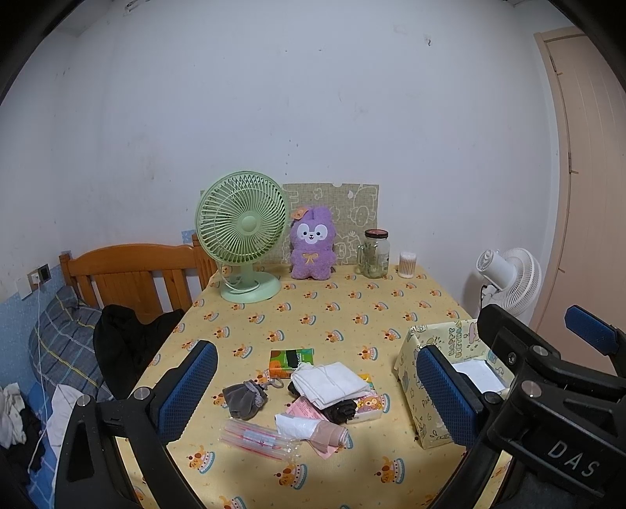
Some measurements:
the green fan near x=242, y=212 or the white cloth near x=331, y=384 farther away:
The green fan
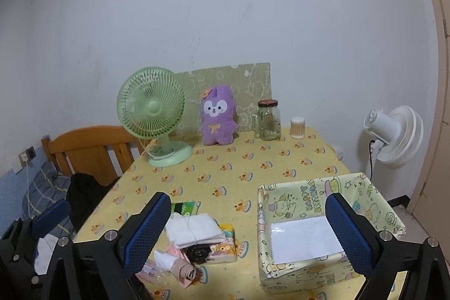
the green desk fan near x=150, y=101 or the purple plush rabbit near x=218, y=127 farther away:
The purple plush rabbit
